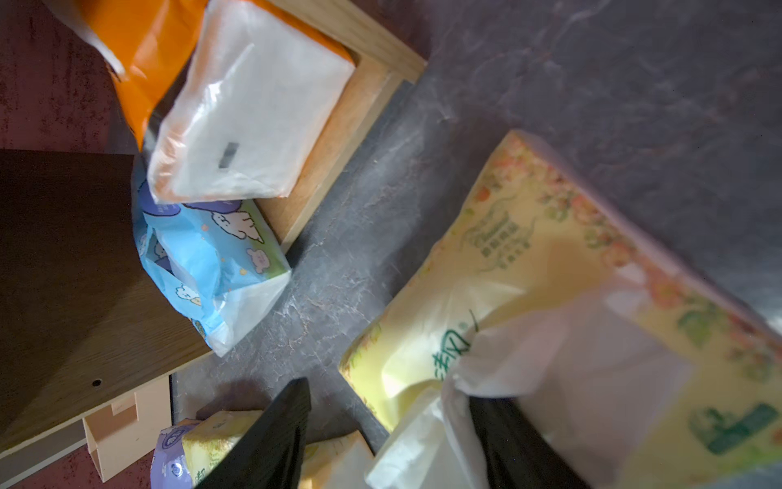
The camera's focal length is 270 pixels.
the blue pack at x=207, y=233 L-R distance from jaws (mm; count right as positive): -107
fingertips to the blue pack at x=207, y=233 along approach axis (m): 0.083
